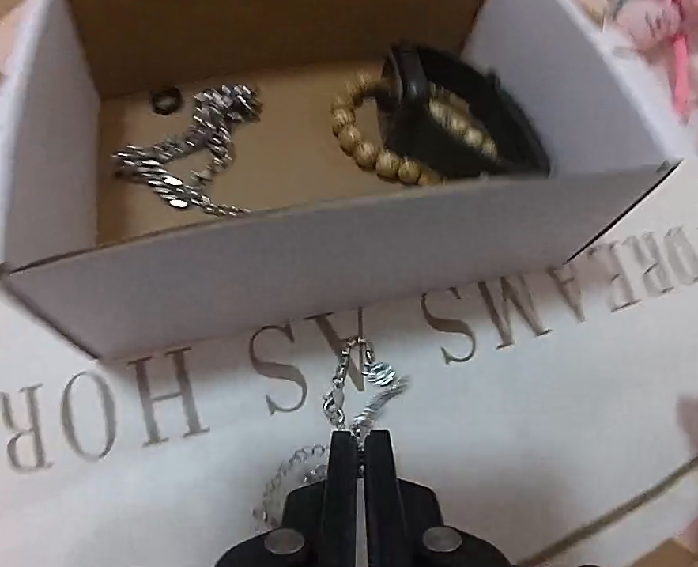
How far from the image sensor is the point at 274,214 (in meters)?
0.09

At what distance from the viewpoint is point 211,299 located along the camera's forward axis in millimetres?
123

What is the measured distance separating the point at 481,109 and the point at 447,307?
0.279ft

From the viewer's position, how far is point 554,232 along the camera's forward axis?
0.14 metres

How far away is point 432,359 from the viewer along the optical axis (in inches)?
6.23

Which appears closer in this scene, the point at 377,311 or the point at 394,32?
the point at 377,311

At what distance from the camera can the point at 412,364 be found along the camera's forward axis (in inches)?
6.16

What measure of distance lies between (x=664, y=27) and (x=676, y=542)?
2.539ft

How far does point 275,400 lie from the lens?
0.15 m

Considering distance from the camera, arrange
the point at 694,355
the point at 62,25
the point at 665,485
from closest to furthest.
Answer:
the point at 62,25 → the point at 665,485 → the point at 694,355

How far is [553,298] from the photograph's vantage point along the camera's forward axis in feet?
0.57

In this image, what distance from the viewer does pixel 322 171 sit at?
0.589 ft

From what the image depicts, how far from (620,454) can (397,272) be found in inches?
4.36

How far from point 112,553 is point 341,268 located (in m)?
0.11

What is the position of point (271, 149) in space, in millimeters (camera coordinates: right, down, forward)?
(-30, -52, 180)

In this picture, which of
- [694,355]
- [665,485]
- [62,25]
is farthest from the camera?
[694,355]

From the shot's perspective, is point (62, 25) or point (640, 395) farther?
point (640, 395)

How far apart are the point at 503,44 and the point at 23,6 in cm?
26.9

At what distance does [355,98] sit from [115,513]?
0.18 metres

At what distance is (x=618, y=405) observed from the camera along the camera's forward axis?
16.1 centimetres

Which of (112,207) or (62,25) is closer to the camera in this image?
(62,25)

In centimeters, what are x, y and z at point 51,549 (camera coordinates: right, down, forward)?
(-9.6, 8.3, 11.6)

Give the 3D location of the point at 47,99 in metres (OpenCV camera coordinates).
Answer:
(-0.088, -0.056, 0.116)
